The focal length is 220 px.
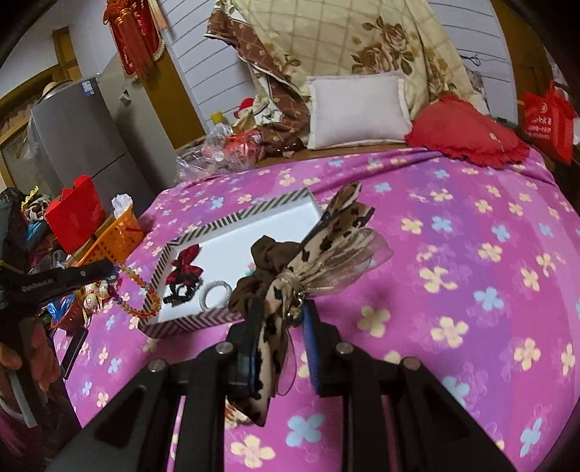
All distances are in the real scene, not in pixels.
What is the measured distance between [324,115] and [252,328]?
0.880m

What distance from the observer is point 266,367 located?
84mm

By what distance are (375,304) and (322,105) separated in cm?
83.3

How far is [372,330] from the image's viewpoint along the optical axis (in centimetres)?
21.3

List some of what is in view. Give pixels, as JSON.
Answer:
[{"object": "beaded bracelet", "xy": [140, 291]}]

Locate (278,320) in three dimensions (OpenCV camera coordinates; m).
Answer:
(0.000, 0.035, 0.103)

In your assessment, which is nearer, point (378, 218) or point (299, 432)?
point (299, 432)

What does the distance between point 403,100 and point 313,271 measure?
2.922 ft

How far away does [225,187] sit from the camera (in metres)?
0.699

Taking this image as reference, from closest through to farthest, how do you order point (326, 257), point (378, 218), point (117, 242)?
point (326, 257)
point (378, 218)
point (117, 242)

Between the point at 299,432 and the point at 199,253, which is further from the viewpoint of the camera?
the point at 199,253

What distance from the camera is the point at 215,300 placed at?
0.322 meters

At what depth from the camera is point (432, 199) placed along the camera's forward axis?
1.066 ft

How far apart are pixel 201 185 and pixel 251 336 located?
0.853m

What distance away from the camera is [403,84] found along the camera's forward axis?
610 mm

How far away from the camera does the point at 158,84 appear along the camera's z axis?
0.976 meters

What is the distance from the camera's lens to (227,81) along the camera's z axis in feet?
3.032

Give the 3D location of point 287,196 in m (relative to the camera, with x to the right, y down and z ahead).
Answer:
(0.015, -0.101, 0.427)
